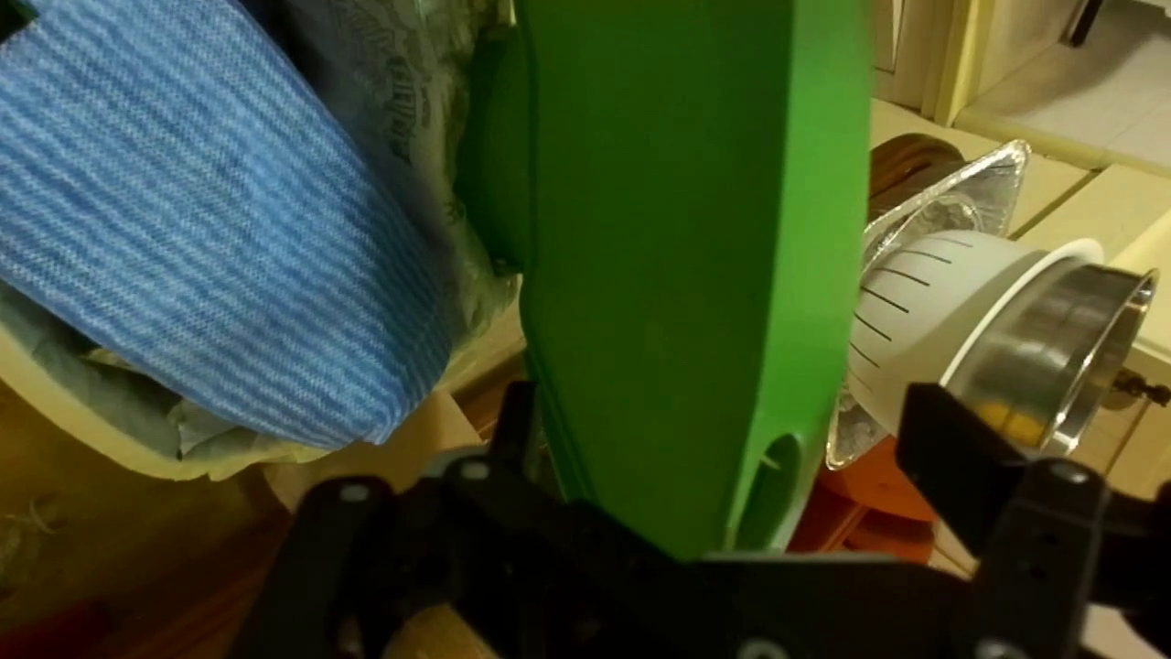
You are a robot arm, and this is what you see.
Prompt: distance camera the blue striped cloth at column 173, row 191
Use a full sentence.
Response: Along the camera's viewing axis, the blue striped cloth at column 173, row 191 is 22cm out.

